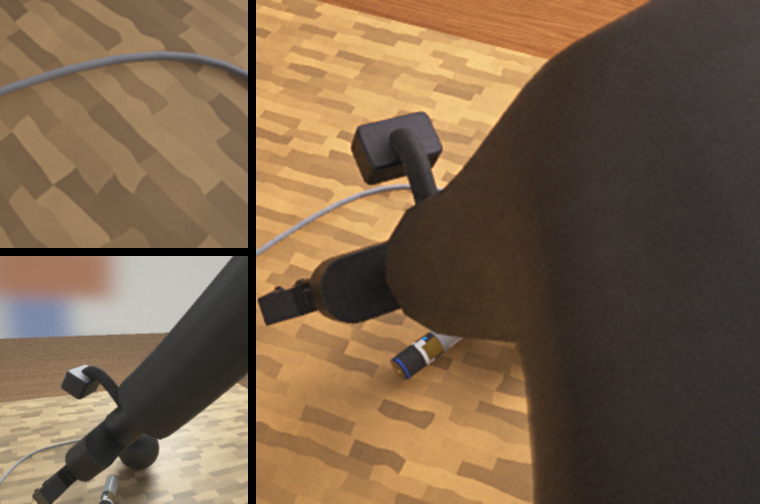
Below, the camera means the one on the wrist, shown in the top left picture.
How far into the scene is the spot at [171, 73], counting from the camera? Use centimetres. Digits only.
18.5

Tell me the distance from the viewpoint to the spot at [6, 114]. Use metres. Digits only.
0.180

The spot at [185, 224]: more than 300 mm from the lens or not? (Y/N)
N

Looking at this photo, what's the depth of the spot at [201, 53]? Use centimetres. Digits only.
19.0

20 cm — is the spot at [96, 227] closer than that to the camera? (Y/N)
Y

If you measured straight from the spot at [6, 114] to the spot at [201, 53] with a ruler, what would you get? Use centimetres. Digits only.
10.7

